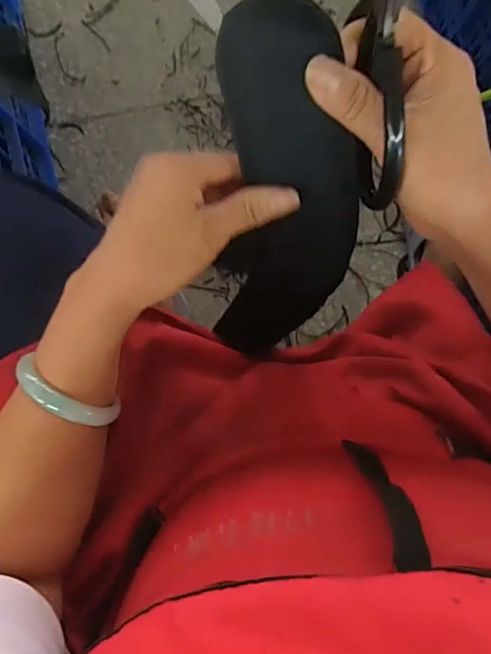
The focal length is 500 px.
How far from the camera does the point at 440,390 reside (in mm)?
378

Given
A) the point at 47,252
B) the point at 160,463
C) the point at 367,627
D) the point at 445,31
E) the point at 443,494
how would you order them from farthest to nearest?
the point at 445,31 → the point at 47,252 → the point at 160,463 → the point at 443,494 → the point at 367,627

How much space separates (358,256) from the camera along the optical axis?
82.1 cm

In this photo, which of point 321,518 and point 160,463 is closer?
point 321,518

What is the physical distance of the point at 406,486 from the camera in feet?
1.058

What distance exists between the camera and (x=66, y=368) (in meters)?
0.291

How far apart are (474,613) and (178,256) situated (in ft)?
0.724

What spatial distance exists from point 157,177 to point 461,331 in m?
0.268

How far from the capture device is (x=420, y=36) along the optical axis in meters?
0.256

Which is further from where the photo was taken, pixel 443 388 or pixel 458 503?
pixel 443 388

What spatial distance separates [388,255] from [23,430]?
65.8 centimetres

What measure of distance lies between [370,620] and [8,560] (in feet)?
0.739

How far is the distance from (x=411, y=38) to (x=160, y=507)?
1.045 feet

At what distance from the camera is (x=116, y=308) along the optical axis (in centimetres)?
28.7

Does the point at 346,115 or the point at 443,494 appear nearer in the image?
the point at 346,115

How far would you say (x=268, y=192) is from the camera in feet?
0.971

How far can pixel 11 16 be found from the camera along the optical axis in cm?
79.8

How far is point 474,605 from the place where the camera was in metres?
0.198

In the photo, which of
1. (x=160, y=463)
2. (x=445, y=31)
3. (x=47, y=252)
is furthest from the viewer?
(x=445, y=31)

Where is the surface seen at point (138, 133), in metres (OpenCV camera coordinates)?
(-0.176, -0.318, 0.822)

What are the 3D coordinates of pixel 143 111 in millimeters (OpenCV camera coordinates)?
(-168, -355, 825)

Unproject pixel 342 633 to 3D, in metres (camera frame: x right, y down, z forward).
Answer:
(0.038, 0.121, 0.199)

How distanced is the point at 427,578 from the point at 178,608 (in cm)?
11.0
